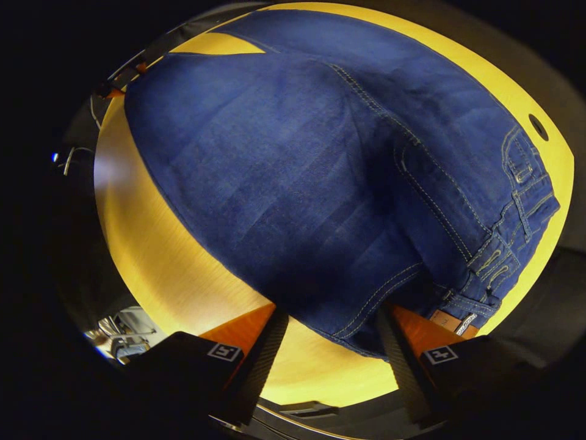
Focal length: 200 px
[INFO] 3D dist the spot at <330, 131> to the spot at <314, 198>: 5 cm
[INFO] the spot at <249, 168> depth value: 11 cm
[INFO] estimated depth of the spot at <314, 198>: 11 cm
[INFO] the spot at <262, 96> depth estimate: 11 cm
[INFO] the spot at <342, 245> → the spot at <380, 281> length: 4 cm
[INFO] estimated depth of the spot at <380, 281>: 11 cm
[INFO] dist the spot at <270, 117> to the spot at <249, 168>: 4 cm
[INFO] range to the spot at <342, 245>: 11 cm
